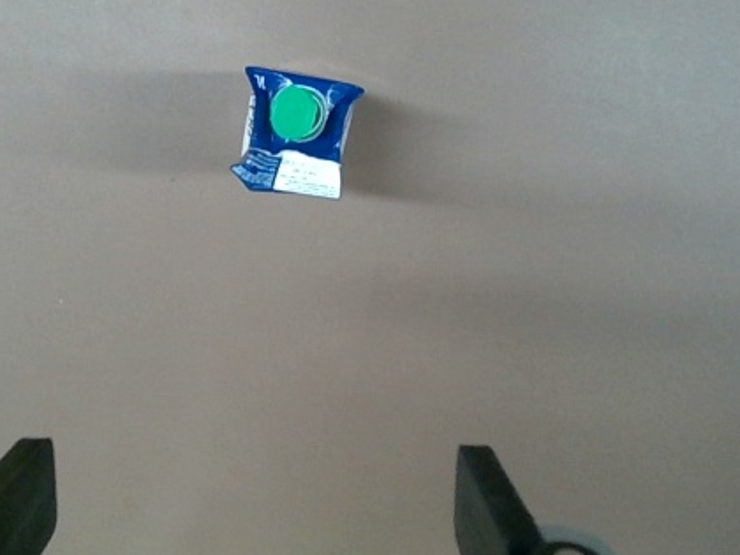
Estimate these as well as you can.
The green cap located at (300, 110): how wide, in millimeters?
33 mm
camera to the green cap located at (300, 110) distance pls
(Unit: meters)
0.386 m
